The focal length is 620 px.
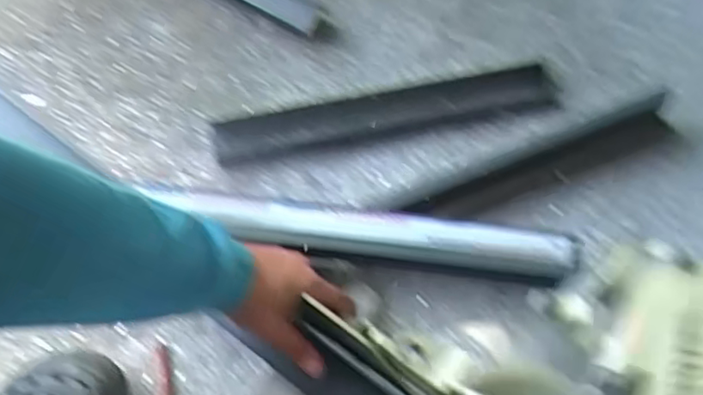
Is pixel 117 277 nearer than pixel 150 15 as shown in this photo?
Yes

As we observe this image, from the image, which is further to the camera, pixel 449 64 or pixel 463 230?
pixel 449 64

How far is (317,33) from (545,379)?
54.4cm

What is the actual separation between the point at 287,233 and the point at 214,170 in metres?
0.162

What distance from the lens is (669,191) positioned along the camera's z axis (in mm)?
737

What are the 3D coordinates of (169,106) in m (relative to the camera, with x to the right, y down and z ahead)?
(-0.235, -0.118, 0.801)

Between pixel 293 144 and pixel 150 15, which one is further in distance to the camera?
pixel 150 15

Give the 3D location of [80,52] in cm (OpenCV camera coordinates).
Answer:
(-37.3, -19.9, 85.2)

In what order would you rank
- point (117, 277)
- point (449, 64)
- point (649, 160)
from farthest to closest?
point (449, 64)
point (649, 160)
point (117, 277)

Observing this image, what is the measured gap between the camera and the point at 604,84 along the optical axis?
833 millimetres

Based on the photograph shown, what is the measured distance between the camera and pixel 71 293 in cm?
41.4

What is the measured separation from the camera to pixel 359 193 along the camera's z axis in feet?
2.469

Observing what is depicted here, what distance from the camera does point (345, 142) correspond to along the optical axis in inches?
30.23

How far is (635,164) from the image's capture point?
29.43 inches

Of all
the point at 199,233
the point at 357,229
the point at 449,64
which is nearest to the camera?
the point at 199,233

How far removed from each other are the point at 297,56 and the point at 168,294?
47.9 cm

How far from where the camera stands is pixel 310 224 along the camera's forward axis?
0.647 m

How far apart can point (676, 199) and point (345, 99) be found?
415mm

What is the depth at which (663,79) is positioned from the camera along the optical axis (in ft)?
2.842

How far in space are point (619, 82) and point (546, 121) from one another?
0.156m

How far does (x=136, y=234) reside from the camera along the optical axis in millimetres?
418

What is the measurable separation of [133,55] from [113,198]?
52.3cm

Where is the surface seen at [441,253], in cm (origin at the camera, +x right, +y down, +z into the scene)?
(9.3, 5.8, 64.4)
